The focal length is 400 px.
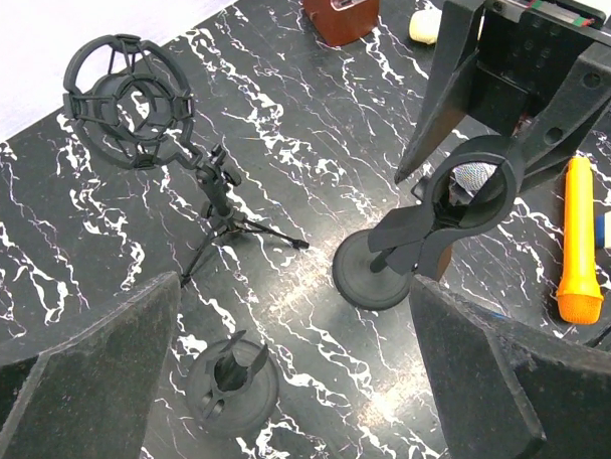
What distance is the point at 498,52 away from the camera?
0.237 m

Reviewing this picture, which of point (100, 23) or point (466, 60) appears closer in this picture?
point (466, 60)

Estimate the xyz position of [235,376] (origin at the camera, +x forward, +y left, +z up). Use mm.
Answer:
(328, 59, -124)

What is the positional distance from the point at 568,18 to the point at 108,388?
253 millimetres

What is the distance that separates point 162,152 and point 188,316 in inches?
10.27

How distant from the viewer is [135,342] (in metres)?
0.109

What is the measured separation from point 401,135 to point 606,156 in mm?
312

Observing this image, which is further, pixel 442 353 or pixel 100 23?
pixel 100 23

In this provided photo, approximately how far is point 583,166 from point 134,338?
64.2 centimetres

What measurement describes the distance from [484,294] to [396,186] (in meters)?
0.190

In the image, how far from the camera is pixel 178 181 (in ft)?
1.835

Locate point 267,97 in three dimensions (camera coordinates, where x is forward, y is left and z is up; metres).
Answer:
(0.603, 0.058, 0.202)

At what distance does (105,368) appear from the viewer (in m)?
0.092

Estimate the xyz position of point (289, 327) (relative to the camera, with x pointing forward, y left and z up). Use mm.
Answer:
(509, 20, -127)

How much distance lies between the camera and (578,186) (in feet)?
1.804

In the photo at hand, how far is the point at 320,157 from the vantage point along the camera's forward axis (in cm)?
57.8

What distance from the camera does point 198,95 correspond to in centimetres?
59.9

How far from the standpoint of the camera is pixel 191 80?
60.6cm

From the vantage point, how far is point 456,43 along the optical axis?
0.231m

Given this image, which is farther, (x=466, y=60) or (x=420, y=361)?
(x=420, y=361)

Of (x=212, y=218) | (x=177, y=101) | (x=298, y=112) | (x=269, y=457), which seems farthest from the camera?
(x=298, y=112)

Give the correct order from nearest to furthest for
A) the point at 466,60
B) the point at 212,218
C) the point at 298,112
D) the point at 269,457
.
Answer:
the point at 466,60
the point at 269,457
the point at 212,218
the point at 298,112

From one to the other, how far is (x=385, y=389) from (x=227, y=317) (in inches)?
8.68
